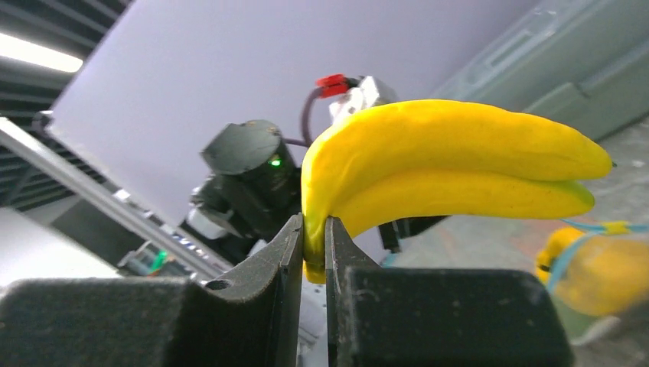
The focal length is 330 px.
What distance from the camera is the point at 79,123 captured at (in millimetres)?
862

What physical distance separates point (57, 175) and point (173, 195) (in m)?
0.252

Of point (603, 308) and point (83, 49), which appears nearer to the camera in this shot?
point (603, 308)

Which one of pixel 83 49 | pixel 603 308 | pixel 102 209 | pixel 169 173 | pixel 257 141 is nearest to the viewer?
pixel 257 141

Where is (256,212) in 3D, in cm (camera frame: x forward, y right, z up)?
(27.7, -6.2, -2.5)

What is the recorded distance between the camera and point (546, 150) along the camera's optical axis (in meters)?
0.160

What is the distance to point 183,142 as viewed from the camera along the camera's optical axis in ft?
2.848

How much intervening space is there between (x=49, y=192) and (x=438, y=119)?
434.4 cm

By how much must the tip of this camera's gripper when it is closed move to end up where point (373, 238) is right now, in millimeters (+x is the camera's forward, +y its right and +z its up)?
(758, 122, -137)

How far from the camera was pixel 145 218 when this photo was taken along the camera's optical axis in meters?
0.815

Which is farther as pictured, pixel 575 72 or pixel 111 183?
pixel 111 183

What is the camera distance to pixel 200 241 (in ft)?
1.772

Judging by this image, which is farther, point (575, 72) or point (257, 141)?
point (575, 72)

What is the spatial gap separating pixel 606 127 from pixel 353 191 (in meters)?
0.612

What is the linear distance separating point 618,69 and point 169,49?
2.967 ft

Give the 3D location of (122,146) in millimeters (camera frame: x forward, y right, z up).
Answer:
(875, -552, 95)

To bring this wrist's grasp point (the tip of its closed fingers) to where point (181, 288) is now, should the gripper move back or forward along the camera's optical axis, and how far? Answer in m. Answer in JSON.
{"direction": "back", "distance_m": 0.115}

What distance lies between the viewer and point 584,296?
0.300 meters

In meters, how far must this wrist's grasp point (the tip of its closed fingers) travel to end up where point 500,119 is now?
0.099

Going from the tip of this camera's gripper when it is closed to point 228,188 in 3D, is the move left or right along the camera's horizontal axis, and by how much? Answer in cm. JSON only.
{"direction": "left", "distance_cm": 7.3}

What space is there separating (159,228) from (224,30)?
50.6 cm

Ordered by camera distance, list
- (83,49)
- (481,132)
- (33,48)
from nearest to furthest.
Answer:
(481,132) < (33,48) < (83,49)

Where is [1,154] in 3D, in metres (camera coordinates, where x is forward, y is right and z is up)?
(2.744, -2.749, 0.227)

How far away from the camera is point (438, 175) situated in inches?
6.45

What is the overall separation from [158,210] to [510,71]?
35.29 inches

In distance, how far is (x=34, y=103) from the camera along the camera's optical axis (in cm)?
276.9

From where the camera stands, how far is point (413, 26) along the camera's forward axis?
30.28 inches
